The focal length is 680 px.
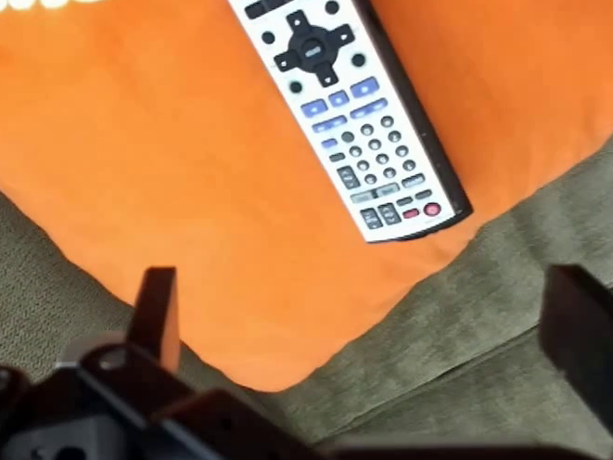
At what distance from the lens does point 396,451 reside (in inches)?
3.89

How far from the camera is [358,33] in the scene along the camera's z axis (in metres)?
0.299

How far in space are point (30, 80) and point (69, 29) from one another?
0.037 metres

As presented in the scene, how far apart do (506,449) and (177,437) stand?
4.6cm

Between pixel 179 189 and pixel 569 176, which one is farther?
pixel 569 176

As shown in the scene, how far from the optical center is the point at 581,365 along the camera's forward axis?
15.0 cm

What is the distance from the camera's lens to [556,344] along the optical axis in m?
0.161

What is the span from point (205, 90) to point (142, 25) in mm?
46

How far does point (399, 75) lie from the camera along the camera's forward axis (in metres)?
0.322

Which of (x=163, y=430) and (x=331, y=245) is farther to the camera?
(x=331, y=245)

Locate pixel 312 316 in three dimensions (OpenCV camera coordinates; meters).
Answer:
(0.003, 0.056, 0.448)

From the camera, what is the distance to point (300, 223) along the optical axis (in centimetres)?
40.0

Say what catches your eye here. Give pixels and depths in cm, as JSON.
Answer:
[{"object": "grey remote", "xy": [319, 52], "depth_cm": 30.4}]

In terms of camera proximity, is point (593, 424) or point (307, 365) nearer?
point (307, 365)

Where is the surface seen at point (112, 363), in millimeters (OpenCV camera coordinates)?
(-32, 22, 112)

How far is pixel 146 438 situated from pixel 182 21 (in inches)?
10.94

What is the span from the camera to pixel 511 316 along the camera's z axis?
0.686 m

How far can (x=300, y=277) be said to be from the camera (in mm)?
425
